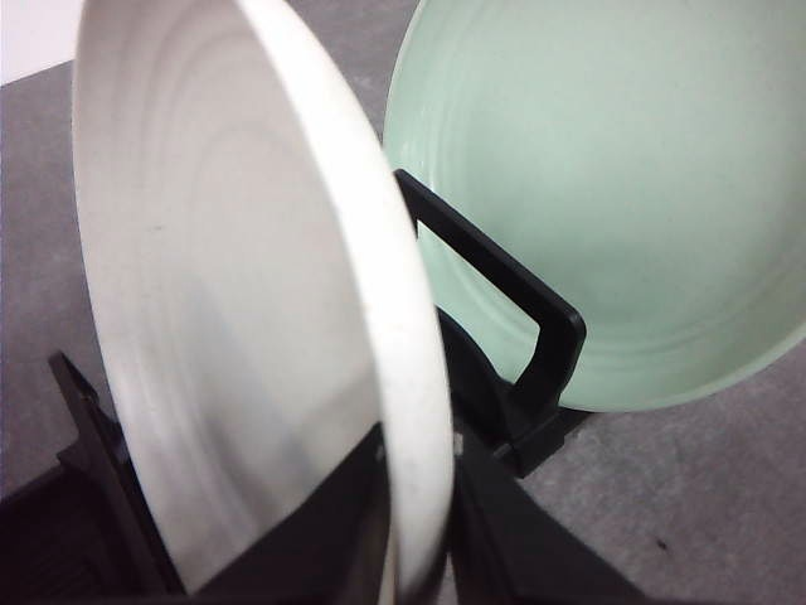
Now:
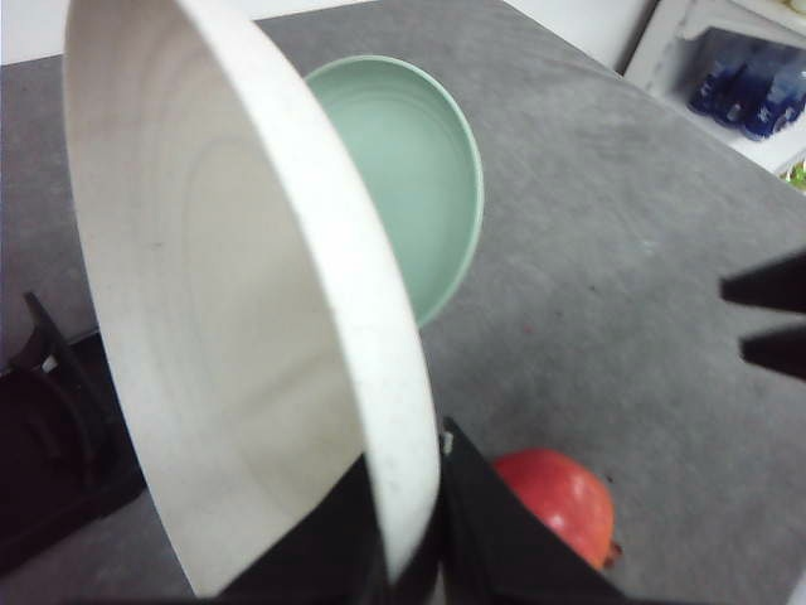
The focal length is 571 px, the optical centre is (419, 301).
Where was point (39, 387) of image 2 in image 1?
[102, 497]
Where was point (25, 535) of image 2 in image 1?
out of view
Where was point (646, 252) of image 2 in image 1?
out of view
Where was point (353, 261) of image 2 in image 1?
moved
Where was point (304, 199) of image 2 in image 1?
moved
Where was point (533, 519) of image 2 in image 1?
on the gripper
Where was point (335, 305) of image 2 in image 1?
moved
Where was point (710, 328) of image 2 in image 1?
out of view
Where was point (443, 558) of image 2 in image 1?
on the gripper
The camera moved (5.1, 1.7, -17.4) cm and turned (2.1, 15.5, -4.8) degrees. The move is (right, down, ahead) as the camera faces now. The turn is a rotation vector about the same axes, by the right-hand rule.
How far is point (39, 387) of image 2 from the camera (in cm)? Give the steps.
Match in image 1: (102, 497)
Lens distortion: small
Corrected for the turn = (102, 497) rotated by (-2.1, -15.5, 4.8) degrees = (-173, 528)
Disparity in x = -173 - 39 = -212 px
Pixels from centre = -173 - 419 = -592 px
Depth = (focal length · move right - pixels from centre · move ahead) / disparity = (571 · 5.1 - (-592) · (-17.4)) / (-212) = (2912.1 - 10300.8) / (-212) = -7388.7 / (-212) = 34.9 cm
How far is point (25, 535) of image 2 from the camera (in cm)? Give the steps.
Match in image 1: out of view, so can't triangulate
Depth ≈ 29.8 cm
